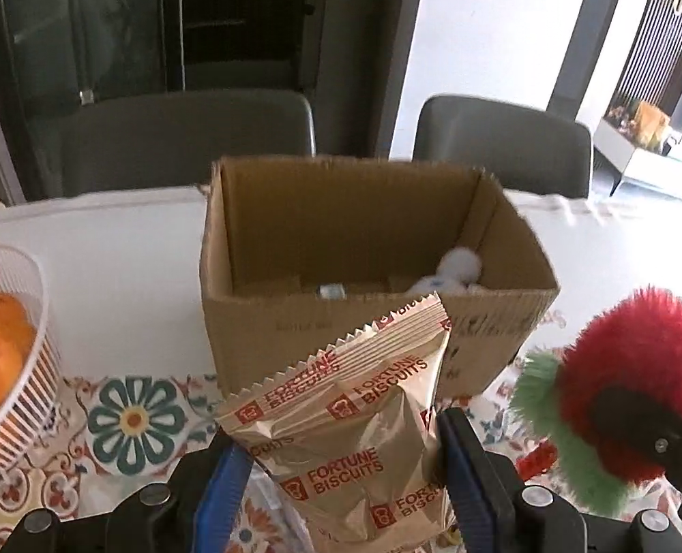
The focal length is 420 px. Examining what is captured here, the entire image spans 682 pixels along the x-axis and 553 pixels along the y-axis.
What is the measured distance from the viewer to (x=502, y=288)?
13.16 inches

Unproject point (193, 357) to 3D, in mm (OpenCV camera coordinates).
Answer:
(-136, 72, 362)

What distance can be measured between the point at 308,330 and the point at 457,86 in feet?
4.420

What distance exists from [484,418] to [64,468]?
1.228ft

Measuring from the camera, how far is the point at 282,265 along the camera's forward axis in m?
0.405

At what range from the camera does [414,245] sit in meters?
0.405

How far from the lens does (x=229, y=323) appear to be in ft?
0.766

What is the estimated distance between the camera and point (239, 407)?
90 mm

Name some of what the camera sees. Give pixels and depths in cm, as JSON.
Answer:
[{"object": "cardboard box", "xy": [377, 283], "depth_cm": 43.7}, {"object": "green fringe", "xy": [588, 475], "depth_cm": 12.1}, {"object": "table", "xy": [111, 250], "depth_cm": 44.8}]

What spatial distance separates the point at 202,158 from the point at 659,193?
2.978 meters

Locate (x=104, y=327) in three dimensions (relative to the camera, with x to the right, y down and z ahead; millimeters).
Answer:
(-238, 47, 372)

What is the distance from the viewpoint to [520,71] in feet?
4.222

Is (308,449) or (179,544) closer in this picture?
(179,544)

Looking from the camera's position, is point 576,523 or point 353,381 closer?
point 576,523

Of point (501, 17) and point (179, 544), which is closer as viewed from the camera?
point (179, 544)

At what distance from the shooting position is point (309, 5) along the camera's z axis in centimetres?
127.1

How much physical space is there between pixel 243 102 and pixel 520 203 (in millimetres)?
436

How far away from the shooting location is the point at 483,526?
68mm
